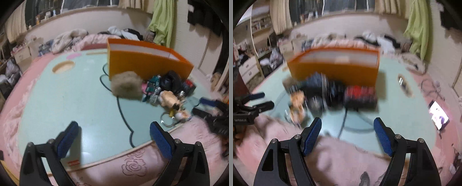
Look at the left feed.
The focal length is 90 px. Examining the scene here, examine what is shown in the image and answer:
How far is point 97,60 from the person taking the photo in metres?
0.251

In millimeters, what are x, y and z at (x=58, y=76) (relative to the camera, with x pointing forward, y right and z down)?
(192, -145, -53)

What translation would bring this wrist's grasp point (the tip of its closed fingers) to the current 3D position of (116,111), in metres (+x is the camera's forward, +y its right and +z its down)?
(0.007, 0.004, -0.011)

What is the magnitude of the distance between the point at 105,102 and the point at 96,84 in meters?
0.052

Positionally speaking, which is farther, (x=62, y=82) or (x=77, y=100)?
(x=62, y=82)

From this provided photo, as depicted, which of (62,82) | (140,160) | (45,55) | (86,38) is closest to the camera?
(140,160)

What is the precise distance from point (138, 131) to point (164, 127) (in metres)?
0.046

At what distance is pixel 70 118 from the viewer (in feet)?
0.402

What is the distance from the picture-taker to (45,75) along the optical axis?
0.636 feet

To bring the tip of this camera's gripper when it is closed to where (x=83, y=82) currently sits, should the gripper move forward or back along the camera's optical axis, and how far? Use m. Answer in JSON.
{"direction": "forward", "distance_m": 0.050}

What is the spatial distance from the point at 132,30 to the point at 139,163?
4.319ft

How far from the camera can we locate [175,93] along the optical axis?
0.443ft

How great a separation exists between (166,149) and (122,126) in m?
0.071

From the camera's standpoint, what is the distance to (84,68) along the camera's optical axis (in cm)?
21.7

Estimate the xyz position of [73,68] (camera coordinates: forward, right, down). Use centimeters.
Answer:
(21.7, -11.2, -7.8)

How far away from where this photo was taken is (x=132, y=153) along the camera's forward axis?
0.094 meters

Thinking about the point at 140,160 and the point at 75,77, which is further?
the point at 75,77

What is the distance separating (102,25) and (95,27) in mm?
116

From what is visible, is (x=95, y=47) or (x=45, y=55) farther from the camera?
(x=45, y=55)

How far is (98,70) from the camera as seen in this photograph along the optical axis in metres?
0.213

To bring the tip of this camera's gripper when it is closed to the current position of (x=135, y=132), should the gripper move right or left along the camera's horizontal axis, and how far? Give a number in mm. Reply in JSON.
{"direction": "right", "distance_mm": 30}

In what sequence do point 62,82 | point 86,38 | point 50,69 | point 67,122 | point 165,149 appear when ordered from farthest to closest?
point 86,38 > point 50,69 > point 62,82 > point 67,122 > point 165,149

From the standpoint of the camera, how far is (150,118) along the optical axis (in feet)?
0.425

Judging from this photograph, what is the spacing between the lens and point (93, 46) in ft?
1.170

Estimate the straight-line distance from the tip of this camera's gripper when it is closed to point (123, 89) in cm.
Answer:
4.9

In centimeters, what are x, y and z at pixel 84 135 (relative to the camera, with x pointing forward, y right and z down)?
(10.8, -4.0, 5.3)

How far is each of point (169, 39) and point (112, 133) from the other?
1098 mm
